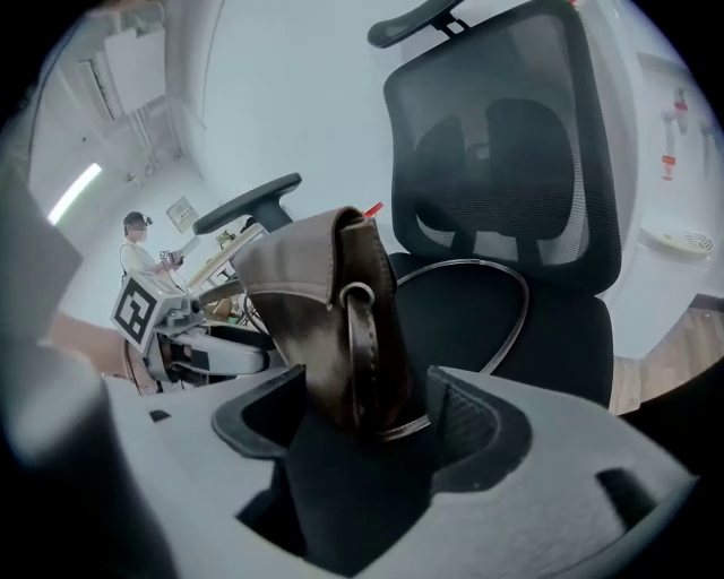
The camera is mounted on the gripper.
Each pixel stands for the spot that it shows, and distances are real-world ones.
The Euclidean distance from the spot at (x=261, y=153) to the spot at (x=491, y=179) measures 139 centimetres.
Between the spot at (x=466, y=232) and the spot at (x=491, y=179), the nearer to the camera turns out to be the spot at (x=491, y=179).
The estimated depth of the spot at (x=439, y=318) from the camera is 24 centimetres.
